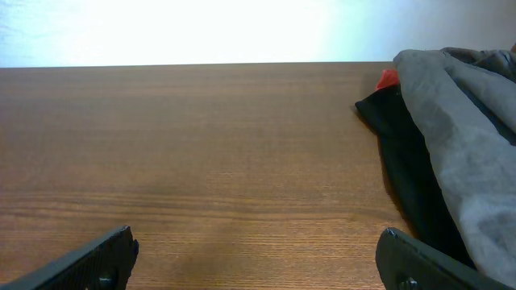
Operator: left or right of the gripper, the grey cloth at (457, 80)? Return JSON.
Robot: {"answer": "right"}
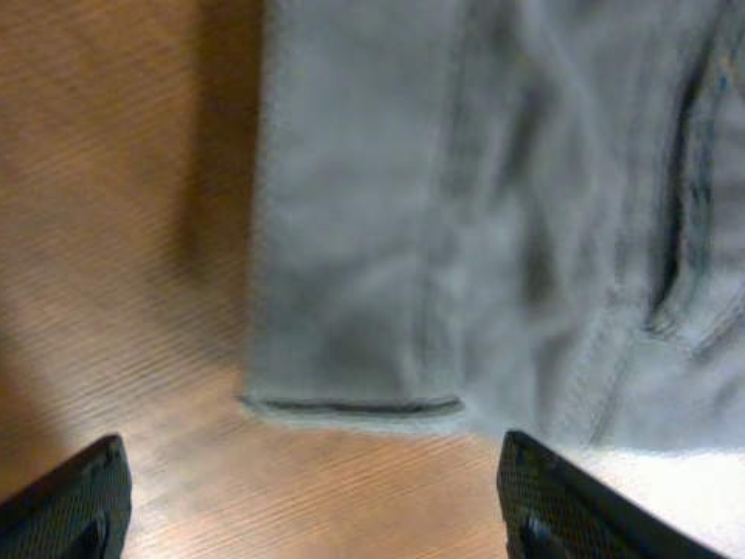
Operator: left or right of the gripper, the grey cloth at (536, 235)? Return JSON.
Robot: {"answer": "right"}
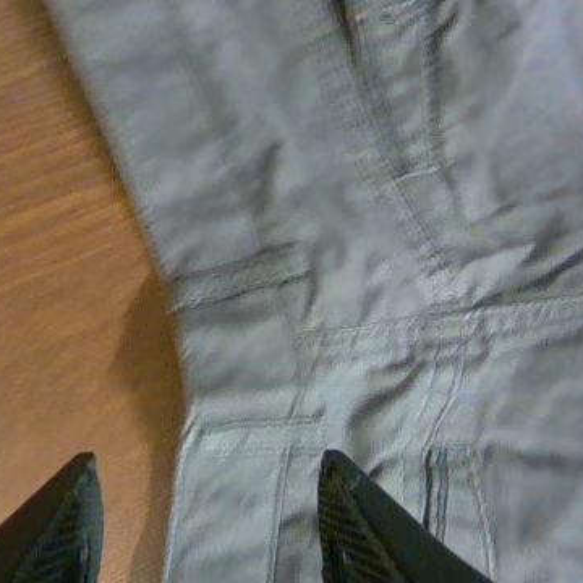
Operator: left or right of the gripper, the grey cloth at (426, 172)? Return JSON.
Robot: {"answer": "right"}
